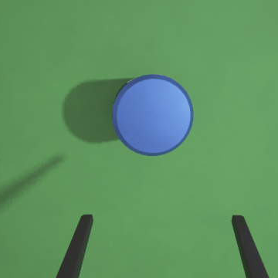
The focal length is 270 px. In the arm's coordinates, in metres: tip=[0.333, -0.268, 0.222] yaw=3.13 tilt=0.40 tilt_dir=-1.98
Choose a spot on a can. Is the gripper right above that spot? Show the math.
Can: at (152, 114)
Spot straight below the gripper: (135, 138)
Error right in the image ≈ 0.009 m
Error up in the image ≈ 0.043 m
Image right, in the arm's axes = (cos(yaw), sin(yaw)) = (cos(3.13), sin(3.13)) = (-1.000, 0.012)
Image up, in the arm's axes = (-sin(yaw), cos(yaw)) = (-0.012, -1.000)
Move = error right × image right + error up × image up = 0.009 × (-1.000, 0.012) + 0.043 × (-0.012, -1.000) = (-0.010, -0.043) m
Target = tip + move = (0.333, -0.268) + (-0.010, -0.043) = (0.323, -0.311) m
Distance to move = √((-0.010)² + (-0.043)²) = 0.044 m
Lined up (within 0.02 m)? 0.044 ≥ 0.02, so no
